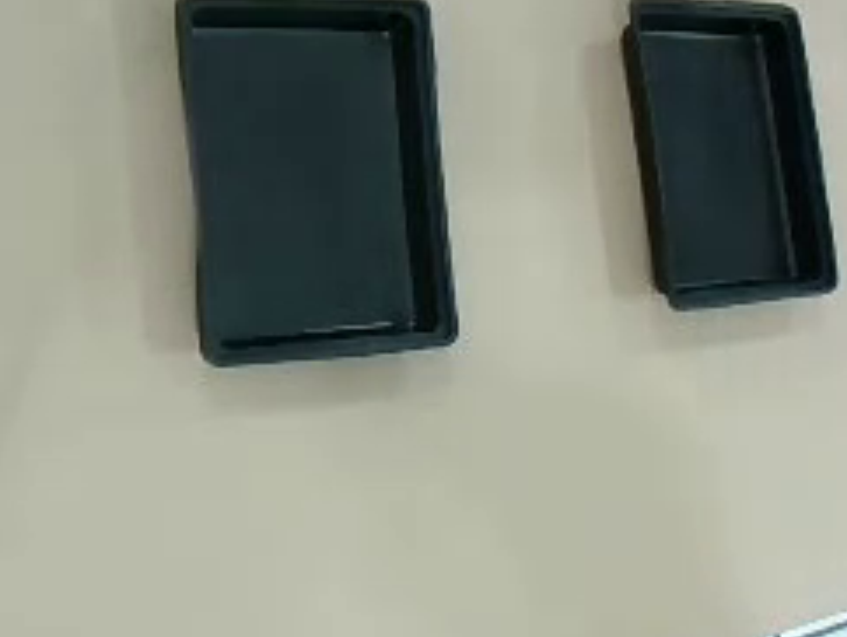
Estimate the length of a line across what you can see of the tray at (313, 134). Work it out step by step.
Actual size ≈ 13.0 cm
Edge pixels: (194, 178), (438, 159)
Size in the image = √((438 − 194)² + (178 − 159)²) = 245 px
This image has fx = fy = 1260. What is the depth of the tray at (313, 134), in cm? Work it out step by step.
Distance from the camera = focal length × actual size / size in the image = 1260 × 13.0 / 245 = 66.9 cm
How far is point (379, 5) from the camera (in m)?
0.642
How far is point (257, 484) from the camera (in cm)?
63.8
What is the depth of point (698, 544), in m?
0.769
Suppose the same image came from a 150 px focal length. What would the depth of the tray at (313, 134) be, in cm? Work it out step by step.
Distance from the camera = focal length × actual size / size in the image = 150 × 13.0 / 245 = 8.0 cm
